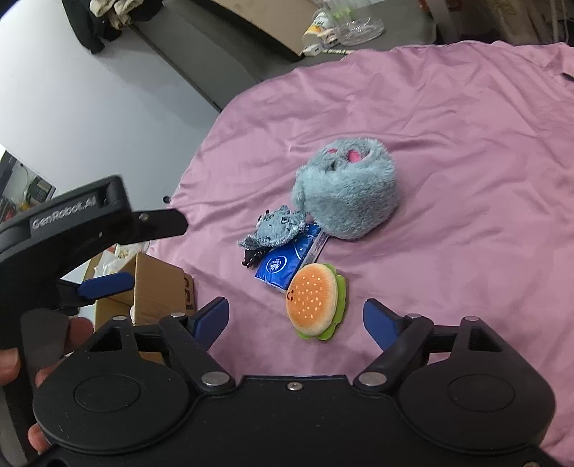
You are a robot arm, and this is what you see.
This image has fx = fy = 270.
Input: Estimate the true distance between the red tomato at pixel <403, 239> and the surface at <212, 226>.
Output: This image doesn't seem to have a red tomato in it.
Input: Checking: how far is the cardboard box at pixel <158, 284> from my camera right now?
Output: 11.5 inches
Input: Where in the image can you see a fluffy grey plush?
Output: <346, 194>
